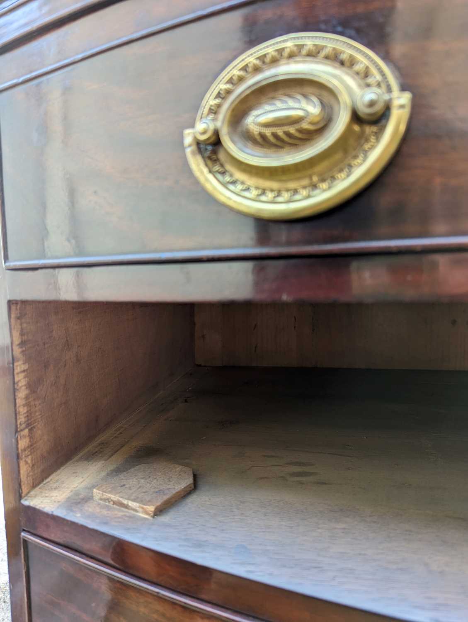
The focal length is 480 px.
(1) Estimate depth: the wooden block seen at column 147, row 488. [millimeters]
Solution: Its depth is about 247 mm.
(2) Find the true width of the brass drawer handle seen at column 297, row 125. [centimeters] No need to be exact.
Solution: Best guess: 8 cm.
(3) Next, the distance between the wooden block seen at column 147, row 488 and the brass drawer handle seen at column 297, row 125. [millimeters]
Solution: About 186 mm.
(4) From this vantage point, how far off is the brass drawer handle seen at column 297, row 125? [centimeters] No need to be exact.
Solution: It's roughly 17 cm from the lens.
